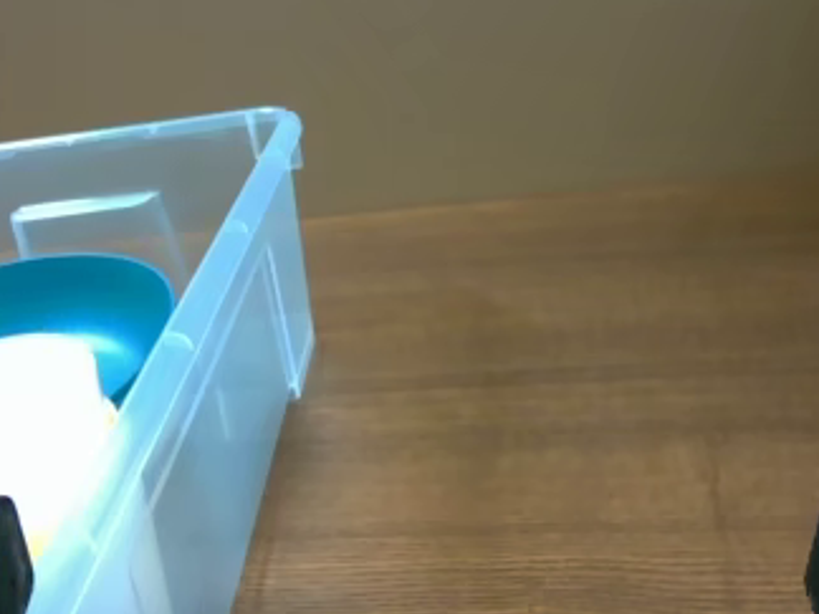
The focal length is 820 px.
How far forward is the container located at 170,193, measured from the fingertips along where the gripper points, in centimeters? 36.8
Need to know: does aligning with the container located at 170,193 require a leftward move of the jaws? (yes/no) Yes
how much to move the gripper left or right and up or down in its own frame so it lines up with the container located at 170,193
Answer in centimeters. left 15.8, down 10.1
